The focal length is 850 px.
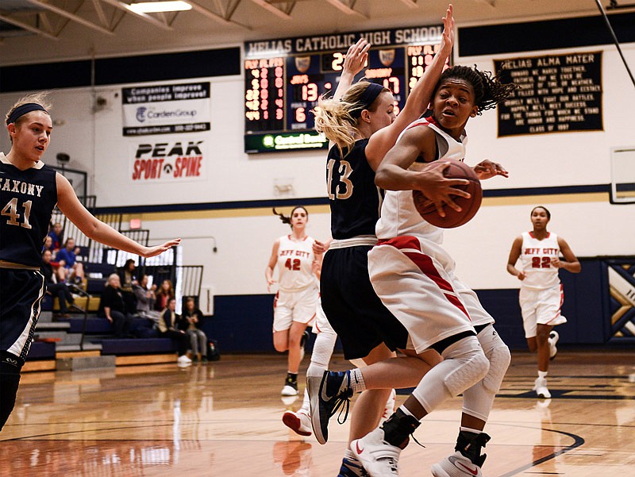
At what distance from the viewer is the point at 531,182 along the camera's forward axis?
1650 centimetres

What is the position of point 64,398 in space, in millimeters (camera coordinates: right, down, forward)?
(-2618, 1661, 8758)

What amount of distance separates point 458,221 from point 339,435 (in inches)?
109

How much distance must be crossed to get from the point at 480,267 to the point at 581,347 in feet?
7.89

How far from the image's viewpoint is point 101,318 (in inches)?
608

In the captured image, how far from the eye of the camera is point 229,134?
18312 millimetres

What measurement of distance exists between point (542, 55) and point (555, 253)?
8574 millimetres

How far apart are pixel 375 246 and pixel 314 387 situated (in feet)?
2.22

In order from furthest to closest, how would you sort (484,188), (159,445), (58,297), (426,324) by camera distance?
(484,188) → (58,297) → (159,445) → (426,324)

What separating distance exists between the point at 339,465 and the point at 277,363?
11.5 metres

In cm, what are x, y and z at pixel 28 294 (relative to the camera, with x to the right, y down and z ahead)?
(-126, 24, 369)

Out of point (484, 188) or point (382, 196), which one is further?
point (484, 188)

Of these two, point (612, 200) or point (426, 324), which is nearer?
point (426, 324)

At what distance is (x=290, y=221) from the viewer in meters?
9.09

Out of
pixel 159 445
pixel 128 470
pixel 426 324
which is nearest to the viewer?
pixel 426 324

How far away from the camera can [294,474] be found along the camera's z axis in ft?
13.6

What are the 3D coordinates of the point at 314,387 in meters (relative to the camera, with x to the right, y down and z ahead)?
(-0.01, 0.65, 3.71)

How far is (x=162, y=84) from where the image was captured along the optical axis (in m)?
18.8

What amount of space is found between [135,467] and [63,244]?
12859mm

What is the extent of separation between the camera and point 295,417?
516 cm

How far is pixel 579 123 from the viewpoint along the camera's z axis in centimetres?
1617

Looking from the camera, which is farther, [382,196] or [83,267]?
[83,267]

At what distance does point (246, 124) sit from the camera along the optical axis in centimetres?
1767
